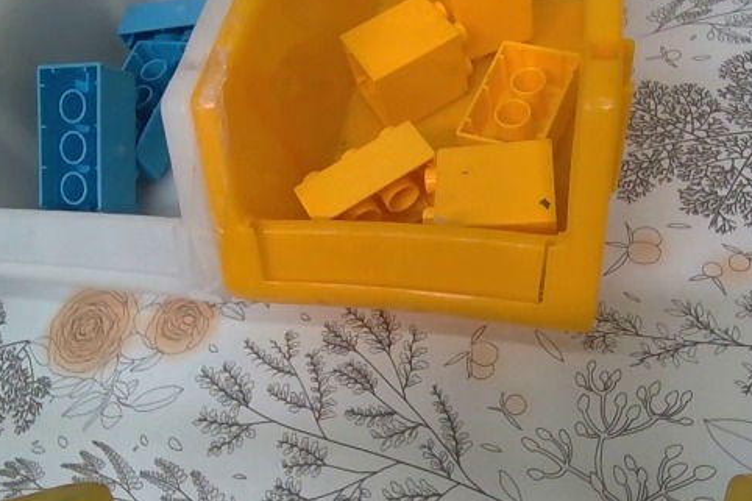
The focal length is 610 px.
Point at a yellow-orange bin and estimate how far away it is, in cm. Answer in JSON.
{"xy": [278, 105], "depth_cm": 20.8}
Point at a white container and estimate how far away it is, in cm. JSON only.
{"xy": [50, 3], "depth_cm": 25.5}
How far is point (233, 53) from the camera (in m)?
0.184
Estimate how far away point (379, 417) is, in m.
0.205
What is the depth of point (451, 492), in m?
0.189
